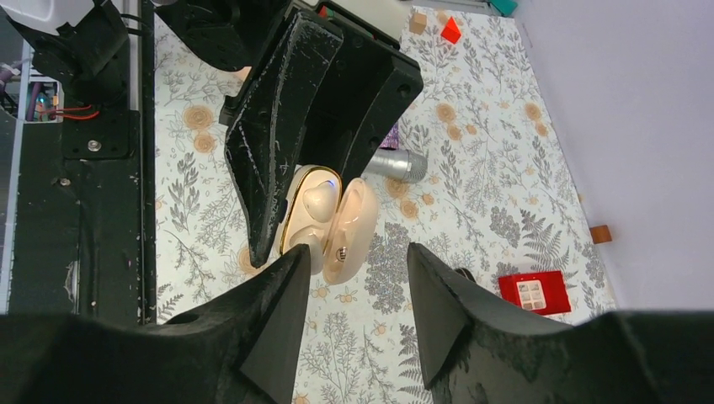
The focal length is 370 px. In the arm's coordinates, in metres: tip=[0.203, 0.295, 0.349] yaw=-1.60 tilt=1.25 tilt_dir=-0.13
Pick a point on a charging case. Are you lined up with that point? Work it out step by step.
Charging case: pixel (331, 218)
Going straight down, the gripper lands at: (343, 262)
Error right in the picture ≈ -0.007 m
Error up in the picture ≈ 0.021 m
Picture right, in the arm's axes = (cos(yaw), sin(yaw)) = (cos(-1.60), sin(-1.60)) = (-0.029, -1.000)
Picture up, in the arm's axes = (-sin(yaw), cos(yaw)) = (1.000, -0.029)
Move = error right × picture right + error up × picture up = -0.007 × (-0.029, -1.000) + 0.021 × (1.000, -0.029) = (0.021, 0.006) m
Target = tip + move = (0.203, 0.295) + (0.021, 0.006) = (0.224, 0.301) m
Length of the move = √(0.021² + 0.006²) = 0.022 m
Lined up (within 0.02 m)? 0.022 ≥ 0.02, so no
